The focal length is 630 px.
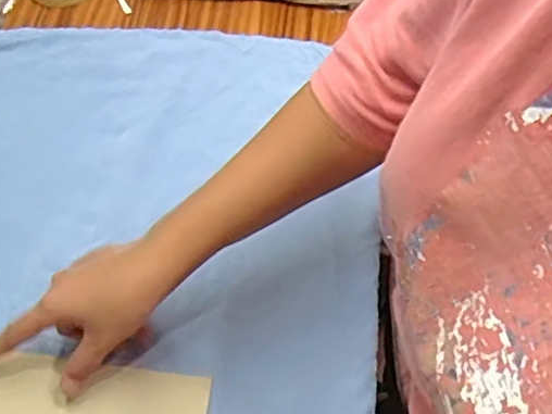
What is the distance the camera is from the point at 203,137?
1.988 ft

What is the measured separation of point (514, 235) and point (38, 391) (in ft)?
1.22

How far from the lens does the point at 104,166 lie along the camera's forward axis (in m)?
0.58

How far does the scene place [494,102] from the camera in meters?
0.24

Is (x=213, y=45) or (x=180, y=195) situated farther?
(x=213, y=45)

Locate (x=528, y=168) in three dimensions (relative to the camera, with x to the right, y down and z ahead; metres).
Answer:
(0.091, -0.014, 0.232)

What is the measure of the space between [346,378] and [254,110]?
0.919 ft

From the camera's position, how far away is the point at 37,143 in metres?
0.60

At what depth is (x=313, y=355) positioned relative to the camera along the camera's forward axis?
49.4 cm

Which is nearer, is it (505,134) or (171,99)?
(505,134)

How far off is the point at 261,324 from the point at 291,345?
2.9 centimetres

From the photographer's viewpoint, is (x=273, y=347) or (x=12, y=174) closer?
(x=273, y=347)

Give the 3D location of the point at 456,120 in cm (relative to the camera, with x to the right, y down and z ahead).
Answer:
(7.3, -3.5, 25.5)

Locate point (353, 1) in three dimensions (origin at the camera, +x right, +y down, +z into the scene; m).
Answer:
(0.087, -0.232, 0.706)

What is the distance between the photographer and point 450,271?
0.27 meters

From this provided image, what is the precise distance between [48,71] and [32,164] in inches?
4.68

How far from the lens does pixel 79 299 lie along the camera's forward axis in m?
0.42

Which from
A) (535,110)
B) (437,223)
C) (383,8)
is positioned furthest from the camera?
(383,8)

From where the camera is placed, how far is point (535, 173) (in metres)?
0.23

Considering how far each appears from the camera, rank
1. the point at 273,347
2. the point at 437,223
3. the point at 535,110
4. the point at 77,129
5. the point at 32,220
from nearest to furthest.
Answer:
the point at 535,110, the point at 437,223, the point at 273,347, the point at 32,220, the point at 77,129

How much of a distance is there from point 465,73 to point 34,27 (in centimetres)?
56.1

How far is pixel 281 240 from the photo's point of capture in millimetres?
540

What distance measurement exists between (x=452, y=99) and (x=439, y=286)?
8.1 cm
